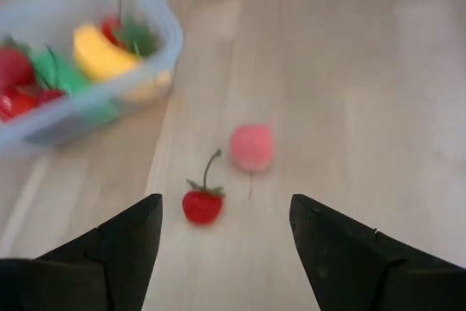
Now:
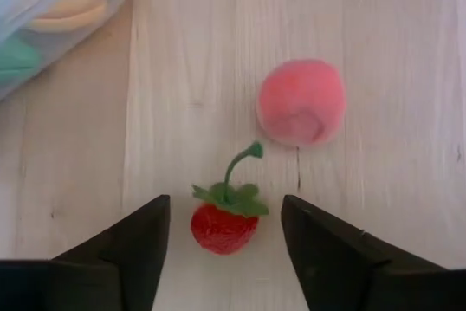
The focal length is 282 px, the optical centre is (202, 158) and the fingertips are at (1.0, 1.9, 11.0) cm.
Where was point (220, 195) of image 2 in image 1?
[201, 183]
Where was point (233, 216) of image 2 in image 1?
[206, 195]
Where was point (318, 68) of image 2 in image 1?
[259, 127]
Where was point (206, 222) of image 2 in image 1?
[191, 201]
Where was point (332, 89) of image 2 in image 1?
[264, 137]
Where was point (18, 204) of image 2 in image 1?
[81, 189]
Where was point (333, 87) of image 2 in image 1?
[265, 137]
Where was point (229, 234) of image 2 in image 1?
[205, 209]
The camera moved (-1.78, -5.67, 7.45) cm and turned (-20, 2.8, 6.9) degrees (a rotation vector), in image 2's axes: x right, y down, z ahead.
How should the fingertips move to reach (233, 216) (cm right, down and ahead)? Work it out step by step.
In image 1: (206, 195)
Lens distortion: small
With the camera's turn undone = (206, 195) rotated by (20, -2.8, -6.9) degrees = (191, 96)
Shift in y = 96 − 216 = -120 px
Pixels from centre = 96 − 158 = -62 px
Depth = (focal length × move down − pixels from centre × move ahead) / shift = (282 × (-5.67) − (-62) × 7.45) / (-120) = (-1598.94 − (-461.9)) / (-120) = -1137.04 / (-120) = 9.5 cm
Right of the camera = (x − centre x) × depth / focal length = (233 − 202) × 9.5 / 282 = 1.0 cm
Down from the camera = (y − centre y) × depth / focal length = (216 − 158) × 9.5 / 282 = 2.0 cm
Offset = (right, down, depth) − fingertips = (1.0, 2.0, 9.5) − (1.0, 1.9, 11.0) = (0.0, 0.1, -1.5) cm
Between the fingers? yes
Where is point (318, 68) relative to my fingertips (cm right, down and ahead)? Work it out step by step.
In image 1: (259, 127)
Lens distortion: small
With the camera's turn undone = (259, 127) rotated by (20, -2.8, -6.9) degrees = (239, 13)
Shift in x = 239 − 318 = -79 px
Pixels from centre = 239 − 202 = 37 px
Depth = (focal length × move right − pixels from centre × move ahead) / shift = (282 × (-1.78) − 37 × 7.45) / (-79) = (-501.96 − 275.65) / (-79) = -777.61 / (-79) = 9.8 cm
Right of the camera = (x − centre x) × depth / focal length = (318 − 202) × 9.8 / 282 = 4.0 cm
Down from the camera = (y − centre y) × depth / focal length = (68 − 158) × 9.8 / 282 = -3.1 cm
Offset = (right, down, depth) − fingertips = (4.0, -3.1, 9.8) − (1.0, 1.9, 11.0) = (3.0, -5.0, -1.2) cm
Between the fingers? no
